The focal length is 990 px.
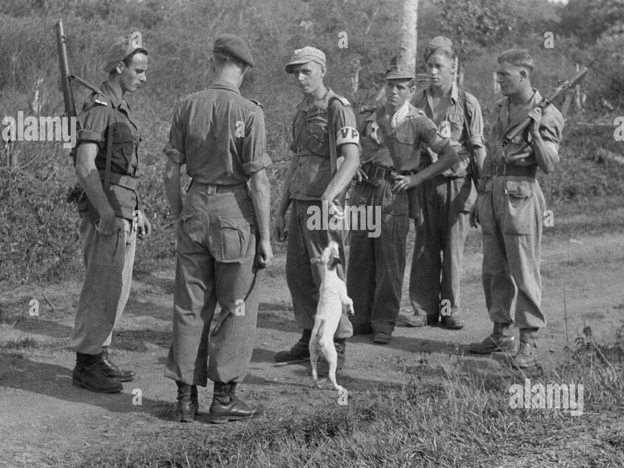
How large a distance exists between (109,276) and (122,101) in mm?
1146

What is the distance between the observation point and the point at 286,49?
56.4ft

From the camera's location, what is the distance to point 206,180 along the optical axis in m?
5.88

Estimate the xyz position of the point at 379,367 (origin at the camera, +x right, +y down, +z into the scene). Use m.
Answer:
(0.49, 0.98, 7.26)

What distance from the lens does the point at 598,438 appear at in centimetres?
526

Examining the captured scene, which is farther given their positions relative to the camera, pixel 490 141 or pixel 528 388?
pixel 490 141

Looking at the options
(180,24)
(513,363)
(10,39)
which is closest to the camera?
(513,363)

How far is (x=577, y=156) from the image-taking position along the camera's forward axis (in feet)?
52.5

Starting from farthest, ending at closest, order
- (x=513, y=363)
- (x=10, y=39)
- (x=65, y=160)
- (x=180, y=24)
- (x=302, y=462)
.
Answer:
(x=180, y=24) > (x=10, y=39) > (x=65, y=160) > (x=513, y=363) > (x=302, y=462)

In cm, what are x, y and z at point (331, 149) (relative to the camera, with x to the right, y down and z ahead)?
(14, -59, 693)

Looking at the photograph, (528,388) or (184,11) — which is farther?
(184,11)

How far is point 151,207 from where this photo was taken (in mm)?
11510

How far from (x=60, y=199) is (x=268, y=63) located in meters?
6.44

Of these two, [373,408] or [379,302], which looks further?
[379,302]

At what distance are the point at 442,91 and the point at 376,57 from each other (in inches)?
418

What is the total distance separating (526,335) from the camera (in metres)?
7.18

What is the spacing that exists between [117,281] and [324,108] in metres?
1.87

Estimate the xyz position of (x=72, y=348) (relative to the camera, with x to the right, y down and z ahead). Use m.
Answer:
(-1.80, 0.86, 7.51)

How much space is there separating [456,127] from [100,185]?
333 centimetres

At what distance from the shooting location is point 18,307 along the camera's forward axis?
339 inches

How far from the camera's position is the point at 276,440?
5.51m

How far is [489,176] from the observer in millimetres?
7528

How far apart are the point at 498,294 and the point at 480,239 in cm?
436
